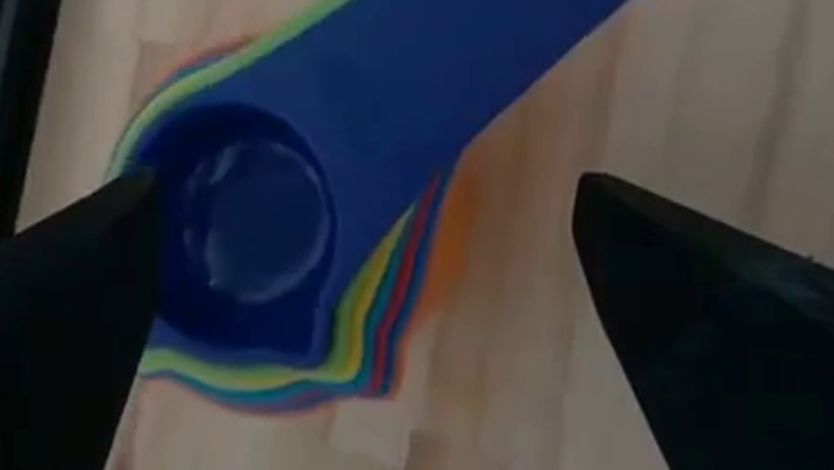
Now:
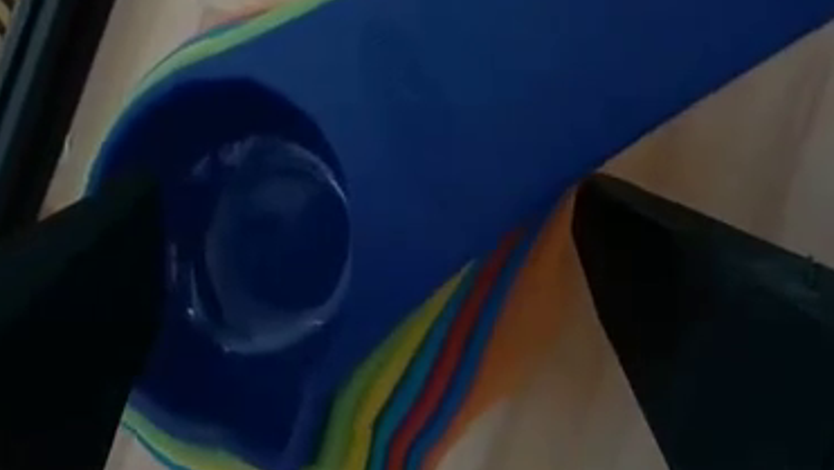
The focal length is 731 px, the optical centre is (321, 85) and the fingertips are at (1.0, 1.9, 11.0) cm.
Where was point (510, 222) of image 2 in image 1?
[432, 175]
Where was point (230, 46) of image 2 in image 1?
[216, 80]
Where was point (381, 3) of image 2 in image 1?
[326, 41]
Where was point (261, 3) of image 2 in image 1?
[216, 40]
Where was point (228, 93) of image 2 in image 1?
[220, 114]
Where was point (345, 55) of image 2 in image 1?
[307, 79]
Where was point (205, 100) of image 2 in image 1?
[203, 120]
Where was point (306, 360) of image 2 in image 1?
[312, 289]
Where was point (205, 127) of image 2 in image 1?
[208, 141]
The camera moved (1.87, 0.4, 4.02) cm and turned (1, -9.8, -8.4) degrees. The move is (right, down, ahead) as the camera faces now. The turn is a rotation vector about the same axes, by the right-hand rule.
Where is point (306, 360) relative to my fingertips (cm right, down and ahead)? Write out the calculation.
Match in image 1: (312, 289)
Lens distortion: small
Corrected for the turn = (312, 289) rotated by (-1, 9.8, 8.4) degrees = (407, 310)
Parallax in x = 407 − 306 = 101 px
Pixels from centre = 407 − 321 = 86 px
Depth = (focal length × move right − pixels from centre × move ahead) ÷ parallax = (731 × 1.87 − 86 × 4.02) ÷ 101 = (1366.97 − 345.72) ÷ 101 = 1021.25 ÷ 101 = 10.1 cm
Right of the camera = (x − centre x) × depth ÷ focal length = (306 − 321) × 10.1 ÷ 731 = -0.2 cm
Down from the camera = (y − centre y) × depth ÷ focal length = (360 − 85) × 10.1 ÷ 731 = 3.8 cm
From the fingertips = (right, down, depth) − fingertips = (-0.2, 3.8, 10.1) − (1.0, 1.9, 11.0) = (-1.2, 1.9, -0.9) cm
Would closing now pinch that exact spot? maybe
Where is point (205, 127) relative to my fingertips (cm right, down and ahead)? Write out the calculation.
Match in image 1: (208, 141)
Lens distortion: small
Corrected for the turn = (208, 141) rotated by (-1, 9.8, 8.4) degrees = (326, 145)
Parallax in x = 326 − 205 = 121 px
Pixels from centre = 326 − 321 = 5 px
Depth = (focal length × move right − pixels from centre × move ahead) ÷ parallax = (731 × 1.87 − 5 × 4.02) ÷ 121 = (1366.97 − 20.1) ÷ 121 = 1346.87 ÷ 121 = 11.1 cm
Right of the camera = (x − centre x) × depth ÷ focal length = (205 − 321) × 11.1 ÷ 731 = -1.8 cm
Down from the camera = (y − centre y) × depth ÷ focal length = (127 − 85) × 11.1 ÷ 731 = 0.6 cm
From the fingertips = (right, down, depth) − fingertips = (-1.8, 0.6, 11.1) − (1.0, 1.9, 11.0) = (-2.8, -1.3, 0.1) cm
Would closing now pinch that exact spot? maybe
